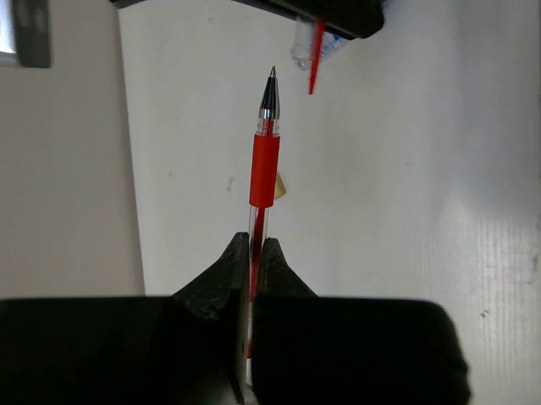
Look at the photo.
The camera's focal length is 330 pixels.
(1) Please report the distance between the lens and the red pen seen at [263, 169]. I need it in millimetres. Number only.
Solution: 132
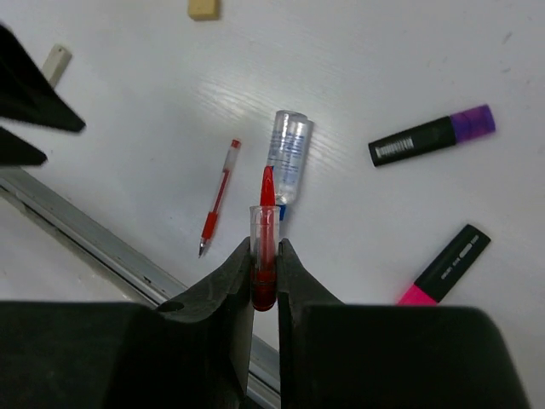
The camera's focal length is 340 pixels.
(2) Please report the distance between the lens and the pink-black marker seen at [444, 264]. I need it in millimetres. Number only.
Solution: 295
